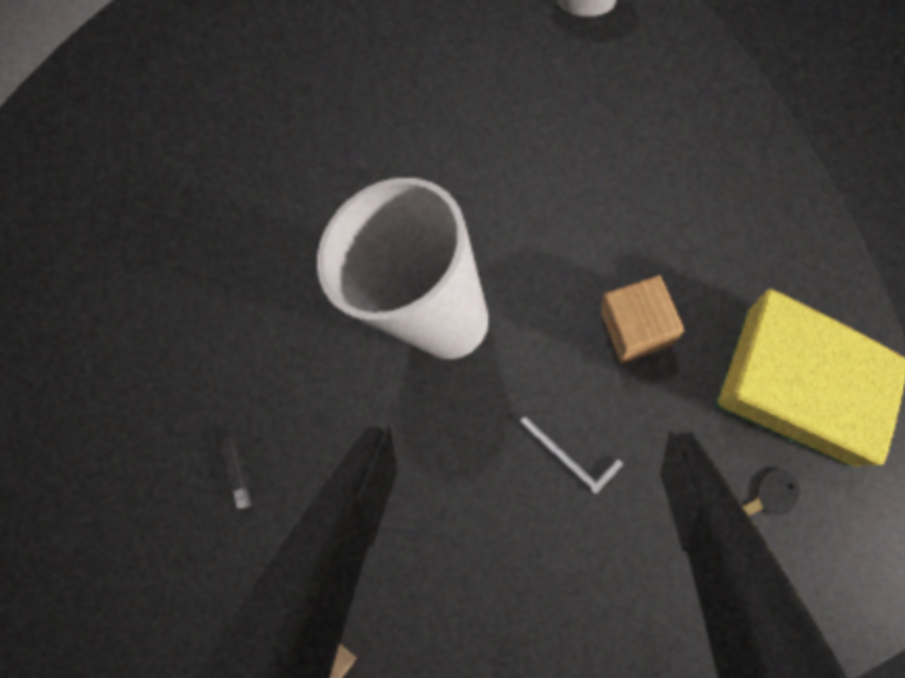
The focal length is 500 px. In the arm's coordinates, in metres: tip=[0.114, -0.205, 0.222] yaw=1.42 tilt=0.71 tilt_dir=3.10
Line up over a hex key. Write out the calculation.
Hex key: at (569, 463)
Spot straight below the gripper: (554, 464)
Gap right in the picture ≈ 0.009 m
Gap up in the picture ≈ 0.000 m
Picture right, in the arm's axes = (cos(yaw), sin(yaw)) = (cos(1.42), sin(1.42)) = (0.150, 0.989)
Picture up, in the arm's axes = (-sin(yaw), cos(yaw)) = (-0.989, 0.150)
Move = gap right · picture right + gap up · picture up = 0.009 · (0.150, 0.989) + 0.000 · (-0.989, 0.150) = (0.001, 0.009) m
Target = tip + move = (0.114, -0.205) + (0.001, 0.009) = (0.115, -0.196) m
Length of the move = √(0.001² + 0.009²) = 0.009 m
Already lined up (within 0.02 m)? 0.009 < 0.02, so yes
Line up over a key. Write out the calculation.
Key: at (775, 494)
Spot straight below the gripper: (554, 464)
Gap right in the picture ≈ 0.132 m
Gap up in the picture ≈ -0.019 m
Picture right, in the arm's axes = (cos(yaw), sin(yaw)) = (cos(1.42), sin(1.42)) = (0.150, 0.989)
Picture up, in the arm's axes = (-sin(yaw), cos(yaw)) = (-0.989, 0.150)
Move = gap right · picture right + gap up · picture up = 0.132 · (0.150, 0.989) + (-0.019) · (-0.989, 0.150) = (0.039, 0.128) m
Target = tip + move = (0.114, -0.205) + (0.039, 0.128) = (0.153, -0.077) m
Length of the move = √(0.039² + 0.128²) = 0.134 m
Already lined up (within 0.02 m)? 0.134 ≥ 0.02, so no
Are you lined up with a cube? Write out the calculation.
Cube: at (640, 318)
Spot straight below the gripper: (554, 464)
Gap right in the picture ≈ 0.047 m
Gap up in the picture ≈ 0.077 m
Picture right, in the arm's axes = (cos(yaw), sin(yaw)) = (cos(1.42), sin(1.42)) = (0.150, 0.989)
Picture up, in the arm's axes = (-sin(yaw), cos(yaw)) = (-0.989, 0.150)
Move = gap right · picture right + gap up · picture up = 0.047 · (0.150, 0.989) + 0.077 · (-0.989, 0.150) = (-0.069, 0.058) m
Target = tip + move = (0.114, -0.205) + (-0.069, 0.058) = (0.045, -0.147) m
Length of the move = √((-0.069)² + 0.058²) = 0.090 m
Lined up (within 0.02 m)? 0.090 ≥ 0.02, so no
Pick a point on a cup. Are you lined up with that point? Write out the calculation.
Cup: at (401, 264)
Spot straight below the gripper: (554, 464)
Gap right in the picture ≈ -0.082 m
Gap up in the picture ≈ 0.105 m
Picture right, in the arm's axes = (cos(yaw), sin(yaw)) = (cos(1.42), sin(1.42)) = (0.150, 0.989)
Picture up, in the arm's axes = (-sin(yaw), cos(yaw)) = (-0.989, 0.150)
Move = gap right · picture right + gap up · picture up = -0.082 · (0.150, 0.989) + 0.105 · (-0.989, 0.150) = (-0.116, -0.065) m
Target = tip + move = (0.114, -0.205) + (-0.116, -0.065) = (-0.002, -0.270) m
Length of the move = √((-0.116)² + (-0.065)²) = 0.133 m
Lined up (within 0.02 m)? 0.133 ≥ 0.02, so no
